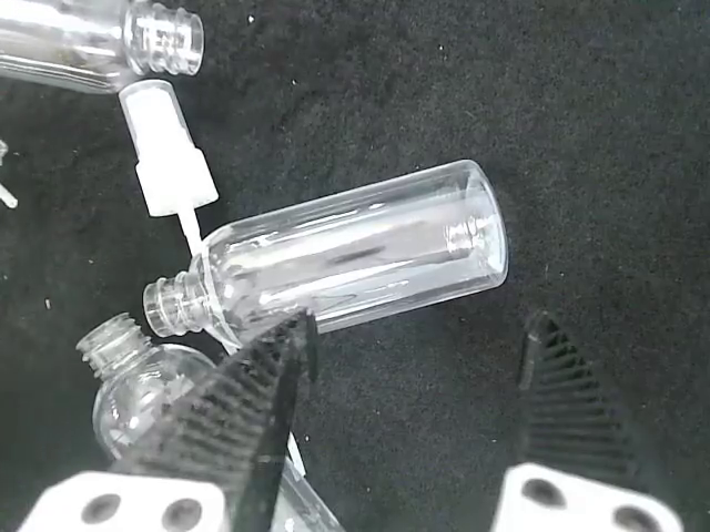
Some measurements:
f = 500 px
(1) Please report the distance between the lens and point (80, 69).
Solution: About 0.17 m.
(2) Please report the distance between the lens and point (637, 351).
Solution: About 0.19 m.
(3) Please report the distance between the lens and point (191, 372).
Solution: About 0.16 m.
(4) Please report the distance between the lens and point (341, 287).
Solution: About 0.15 m.
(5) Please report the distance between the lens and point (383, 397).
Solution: About 0.18 m.
